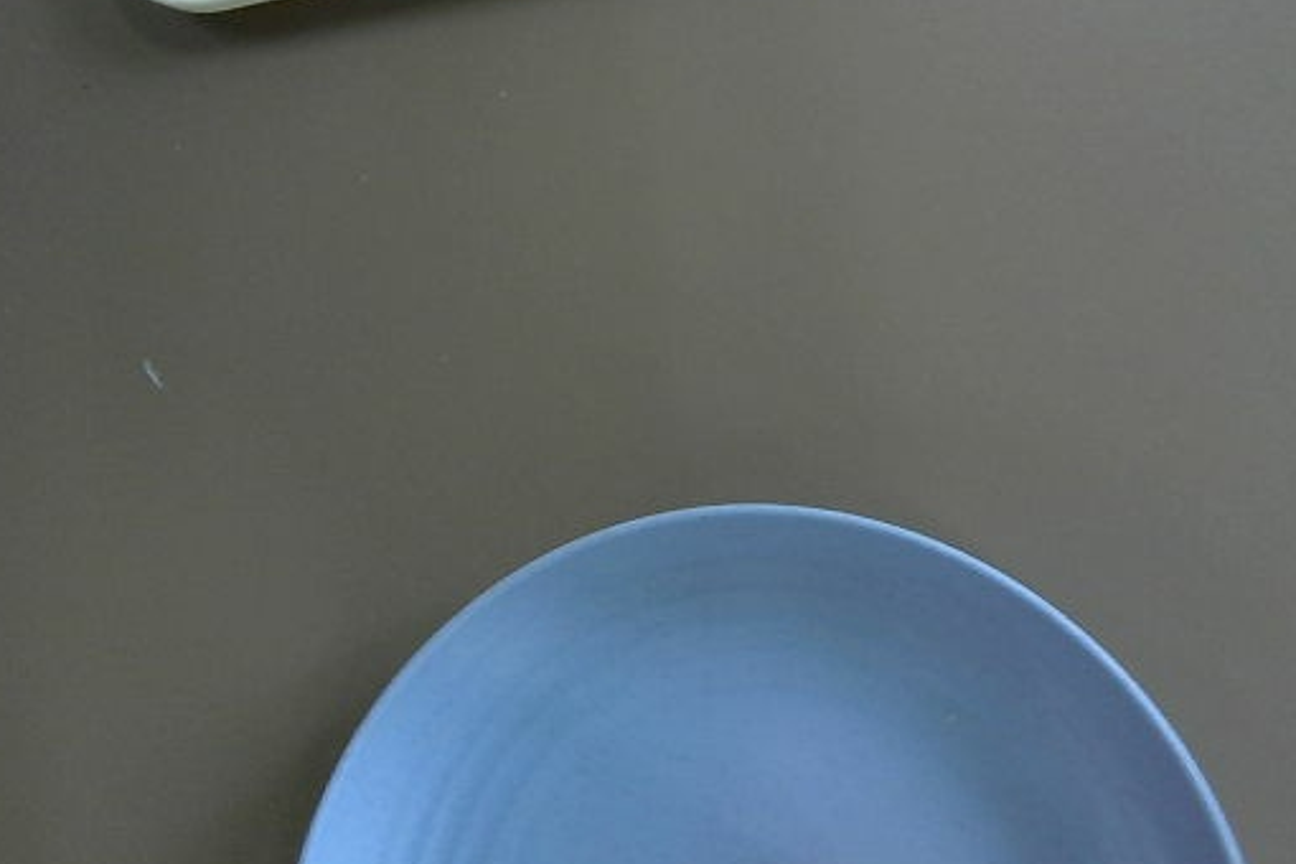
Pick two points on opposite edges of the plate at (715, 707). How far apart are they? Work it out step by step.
Real size ≈ 18.1 cm
Edges: (362, 724), (1167, 724)
Size in the image = 1167 − 362 = 805 px
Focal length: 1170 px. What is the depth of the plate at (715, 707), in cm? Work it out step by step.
Depth = focal length × real size ÷ size in the image = 1170 × 18.1 ÷ 805 = 26.3 cm
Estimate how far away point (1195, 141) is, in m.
0.304
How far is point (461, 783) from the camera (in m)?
0.283
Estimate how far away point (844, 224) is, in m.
0.312
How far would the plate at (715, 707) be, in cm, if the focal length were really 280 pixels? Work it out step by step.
Depth = focal length × real size ÷ size in the image = 280 × 18.1 ÷ 805 = 6.3 cm
